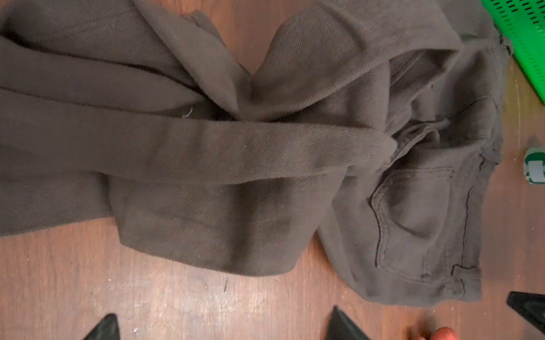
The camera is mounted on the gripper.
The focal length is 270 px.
greater camera distance (the point at 46,99, the point at 477,318): the point at 477,318
direct distance the point at 46,99–the point at 37,239: 9.4 centimetres
closer to camera (the point at 499,247 vs the point at 6,255): the point at 6,255
range to the point at 37,239: 16.2 centimetres
d(the point at 477,318, the point at 499,247): 10.0 centimetres
the point at 199,194 camera distance: 17.8 centimetres
depth of the point at 94,33: 13.9 centimetres
Euclidean the point at 94,33–the point at 199,194: 11.1 centimetres
